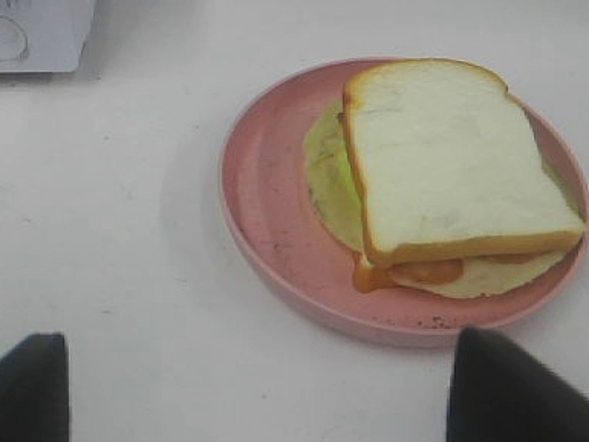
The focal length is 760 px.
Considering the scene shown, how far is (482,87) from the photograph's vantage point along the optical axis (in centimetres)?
45.3

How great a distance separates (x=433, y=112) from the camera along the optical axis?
0.439 meters

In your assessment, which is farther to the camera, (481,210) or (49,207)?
(49,207)

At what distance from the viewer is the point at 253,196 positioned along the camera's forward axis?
0.460 metres

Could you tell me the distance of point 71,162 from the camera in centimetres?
47.4

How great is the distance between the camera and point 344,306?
1.367ft

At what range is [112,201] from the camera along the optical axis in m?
0.456

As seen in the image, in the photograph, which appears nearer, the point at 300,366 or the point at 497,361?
the point at 497,361

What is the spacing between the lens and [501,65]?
0.557 m

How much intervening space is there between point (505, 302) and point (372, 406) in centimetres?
9.4

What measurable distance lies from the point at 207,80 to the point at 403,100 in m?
0.153

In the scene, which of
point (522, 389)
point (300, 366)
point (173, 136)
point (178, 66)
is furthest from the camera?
point (178, 66)

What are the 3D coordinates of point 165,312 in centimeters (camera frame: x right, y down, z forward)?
(-6.9, 4.9, 41.0)

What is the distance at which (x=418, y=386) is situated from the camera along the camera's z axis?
39.2 cm

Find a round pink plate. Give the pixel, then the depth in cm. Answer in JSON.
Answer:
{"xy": [276, 208], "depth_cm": 45.8}

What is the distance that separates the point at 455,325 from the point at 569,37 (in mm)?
283

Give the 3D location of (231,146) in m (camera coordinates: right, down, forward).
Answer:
(-0.038, -0.045, 0.455)

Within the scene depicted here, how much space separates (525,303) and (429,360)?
6.0cm

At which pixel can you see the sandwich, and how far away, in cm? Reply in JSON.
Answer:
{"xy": [453, 172], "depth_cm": 41.5}
